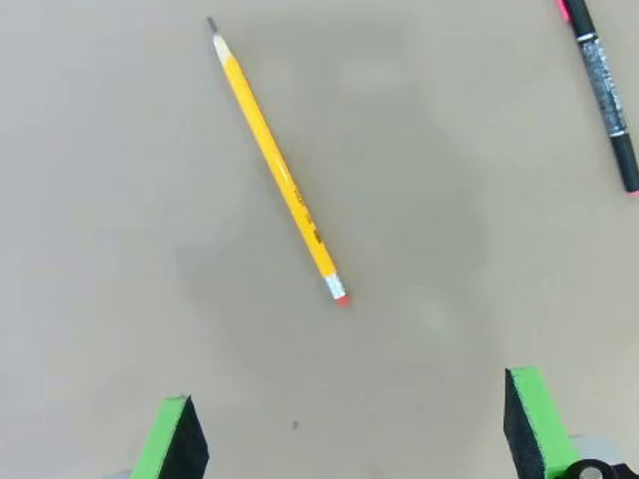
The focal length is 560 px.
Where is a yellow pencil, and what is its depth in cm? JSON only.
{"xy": [233, 70], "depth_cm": 26.3}
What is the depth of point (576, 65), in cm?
26.3
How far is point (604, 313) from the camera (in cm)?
29.3
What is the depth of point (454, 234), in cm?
28.5
